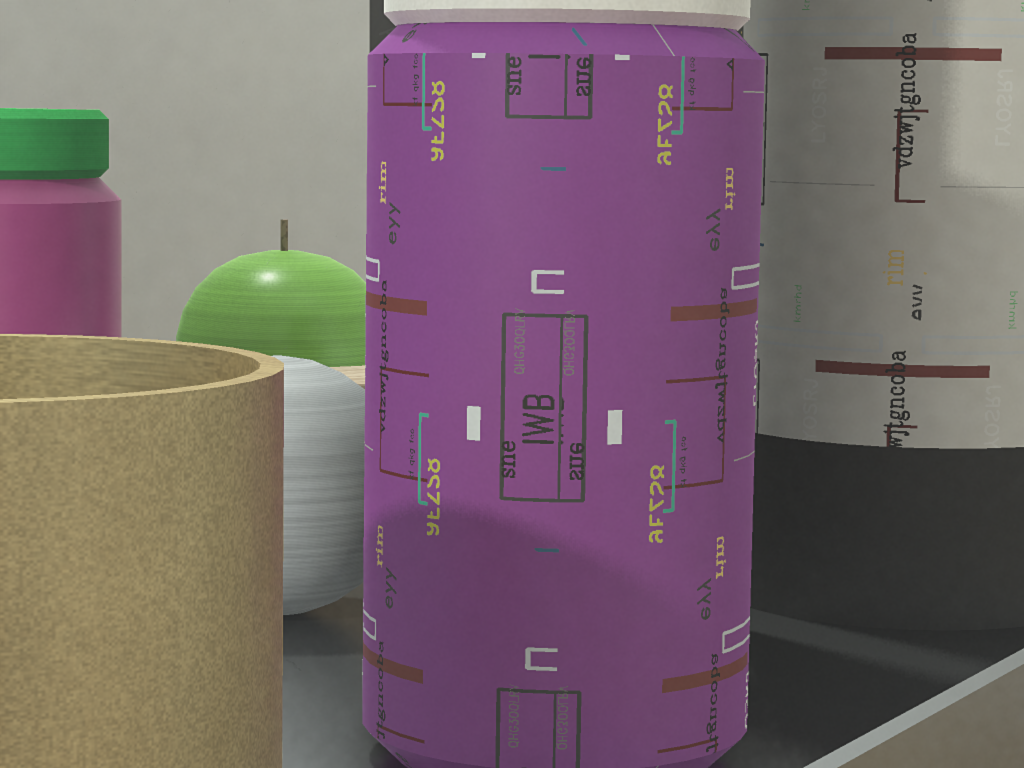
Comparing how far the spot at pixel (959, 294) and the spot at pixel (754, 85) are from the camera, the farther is the spot at pixel (959, 294).
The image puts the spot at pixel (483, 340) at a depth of 38.0 cm.
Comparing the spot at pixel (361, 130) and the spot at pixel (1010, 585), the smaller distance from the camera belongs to the spot at pixel (1010, 585).
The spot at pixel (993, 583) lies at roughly 52.4 cm from the camera.
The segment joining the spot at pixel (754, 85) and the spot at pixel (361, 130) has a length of 349.6 cm.
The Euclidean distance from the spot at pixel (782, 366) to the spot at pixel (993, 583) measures 6.6 cm.
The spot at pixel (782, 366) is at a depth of 53.1 cm.
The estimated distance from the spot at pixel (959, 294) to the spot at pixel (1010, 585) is 6.5 cm.
